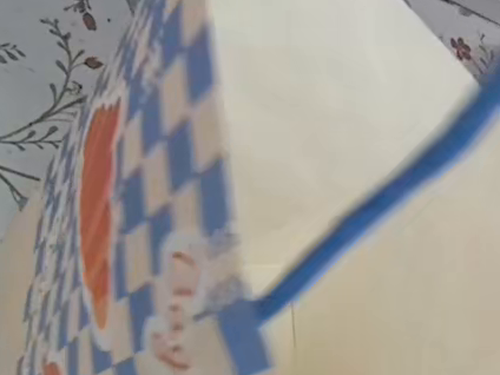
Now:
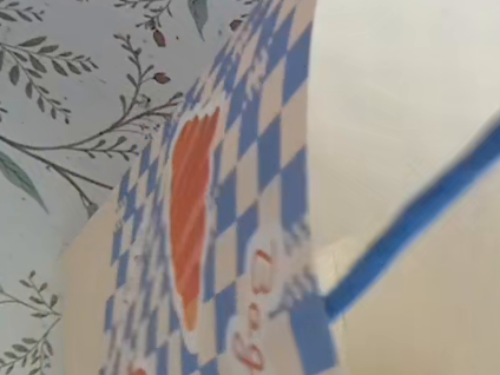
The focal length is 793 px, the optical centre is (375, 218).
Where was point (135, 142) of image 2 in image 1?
[65, 130]
